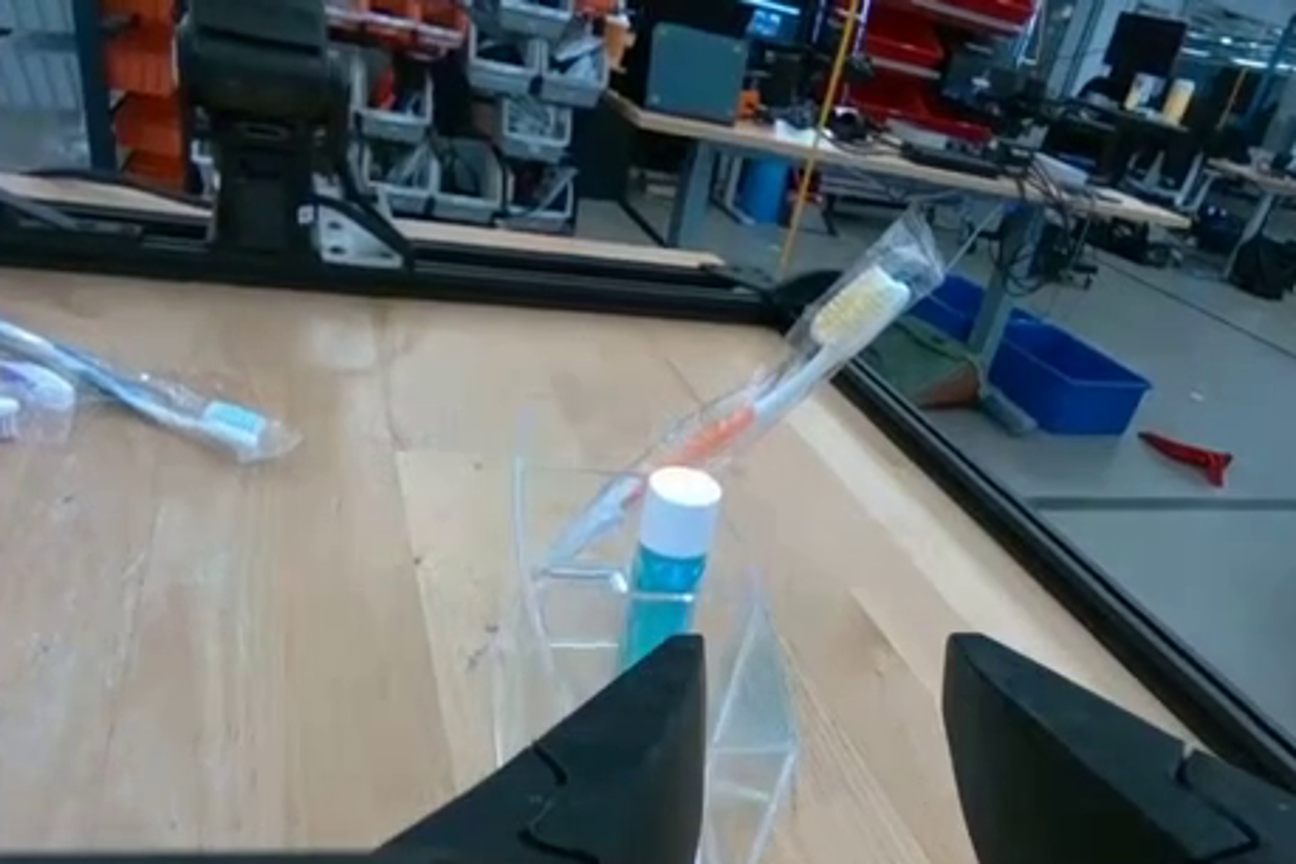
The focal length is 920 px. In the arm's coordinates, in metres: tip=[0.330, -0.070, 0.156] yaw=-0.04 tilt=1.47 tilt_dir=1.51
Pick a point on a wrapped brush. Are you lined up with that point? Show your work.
Wrapped brush: pixel (800, 357)
Where the gripper would land if lowered vertically: below the picture
Error right in the picture ≈ 0.014 m
Error up in the picture ≈ 0.204 m
Picture right, in the arm's axes = (cos(yaw), sin(yaw)) = (cos(-0.04), sin(-0.04)) = (0.999, -0.040)
Picture up, in the arm's axes = (-sin(yaw), cos(yaw)) = (0.040, 0.999)
Move = error right · picture right + error up · picture up = 0.014 · (0.999, -0.040) + 0.204 · (0.040, 0.999) = (0.022, 0.203) m
Goal = tip + move = (0.330, -0.070) + (0.022, 0.203) = (0.352, 0.133) m
Length of the move = √(0.022² + 0.203²) = 0.204 m
Lined up (within 0.02 m)? 0.204 ≥ 0.02, so no
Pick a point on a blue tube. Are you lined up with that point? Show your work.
Blue tube: pixel (670, 566)
Where the gripper would land if lowered vertically: below the picture
Error right in the picture ≈ -0.016 m
Error up in the picture ≈ 0.150 m
Picture right, in the arm's axes = (cos(yaw), sin(yaw)) = (cos(-0.04), sin(-0.04)) = (0.999, -0.040)
Picture up, in the arm's axes = (-sin(yaw), cos(yaw)) = (0.040, 0.999)
Move = error right · picture right + error up · picture up = -0.016 · (0.999, -0.040) + 0.150 · (0.040, 0.999) = (-0.010, 0.150) m
Goal = tip + move = (0.330, -0.070) + (-0.010, 0.150) = (0.320, 0.080) m
Length of the move = √((-0.010)² + 0.150²) = 0.150 m
Lined up (within 0.02 m)? 0.150 ≥ 0.02, so no
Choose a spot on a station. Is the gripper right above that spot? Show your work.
Station: pixel (749, 718)
Where the gripper would land if lowered vertically: below the picture
Error right in the picture ≈ 0.024 m
Error up in the picture ≈ 0.177 m
Picture right, in the arm's axes = (cos(yaw), sin(yaw)) = (cos(-0.04), sin(-0.04)) = (0.999, -0.040)
Picture up, in the arm's axes = (-sin(yaw), cos(yaw)) = (0.040, 0.999)
Move = error right · picture right + error up · picture up = 0.024 · (0.999, -0.040) + 0.177 · (0.040, 0.999) = (0.031, 0.176) m
Goal = tip + move = (0.330, -0.070) + (0.031, 0.176) = (0.361, 0.106) m
Length of the move = √(0.031² + 0.176²) = 0.179 m
Lined up (within 0.02 m)? 0.179 ≥ 0.02, so no
